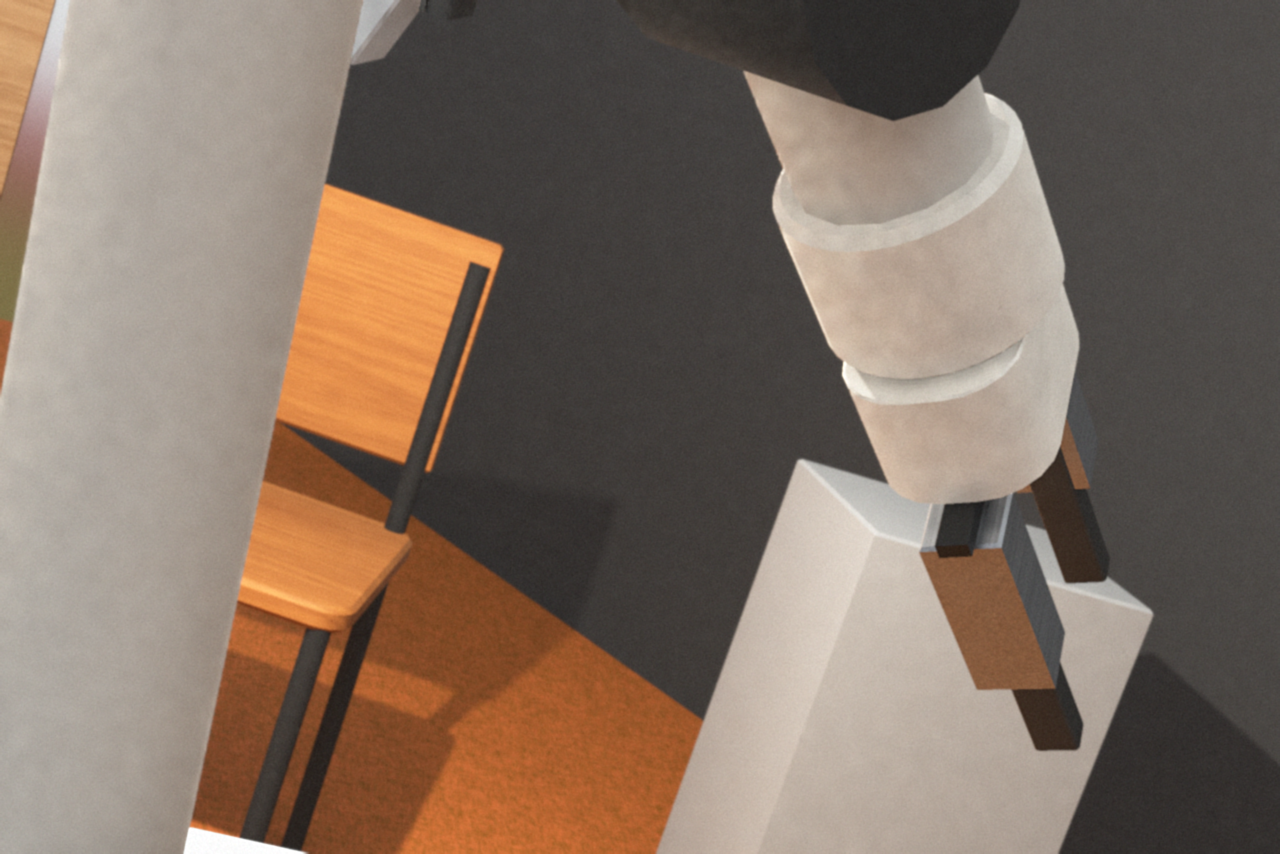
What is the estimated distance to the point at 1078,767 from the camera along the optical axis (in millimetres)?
2415

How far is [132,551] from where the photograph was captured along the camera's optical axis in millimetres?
416

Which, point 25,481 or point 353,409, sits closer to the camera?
point 25,481

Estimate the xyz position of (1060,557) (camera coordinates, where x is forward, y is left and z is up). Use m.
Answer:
(0.691, -0.143, -0.044)

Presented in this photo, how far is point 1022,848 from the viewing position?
2.43 meters

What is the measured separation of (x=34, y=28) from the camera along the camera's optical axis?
361.0 cm

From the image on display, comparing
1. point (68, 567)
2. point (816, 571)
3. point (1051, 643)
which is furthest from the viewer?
point (816, 571)

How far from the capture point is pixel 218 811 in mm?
2722

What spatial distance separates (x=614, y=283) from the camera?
13.502 ft

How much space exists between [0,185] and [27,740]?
3.44 meters

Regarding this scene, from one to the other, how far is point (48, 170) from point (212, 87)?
42mm

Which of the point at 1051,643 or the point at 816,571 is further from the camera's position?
the point at 816,571

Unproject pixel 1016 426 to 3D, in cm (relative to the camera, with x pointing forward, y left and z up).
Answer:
(56.3, -10.4, 0.0)

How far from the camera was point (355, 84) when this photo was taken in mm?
4873

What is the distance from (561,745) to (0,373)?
5.973ft

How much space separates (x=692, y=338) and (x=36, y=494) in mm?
3531

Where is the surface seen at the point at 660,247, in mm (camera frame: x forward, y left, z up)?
(4029, -41, 357)

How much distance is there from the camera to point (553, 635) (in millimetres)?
3996

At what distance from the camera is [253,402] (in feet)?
1.39

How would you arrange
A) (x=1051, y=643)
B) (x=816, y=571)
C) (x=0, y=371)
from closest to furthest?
(x=1051, y=643) < (x=816, y=571) < (x=0, y=371)

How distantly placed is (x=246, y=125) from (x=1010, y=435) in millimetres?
253

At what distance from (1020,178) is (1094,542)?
188mm

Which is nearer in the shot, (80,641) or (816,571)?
(80,641)
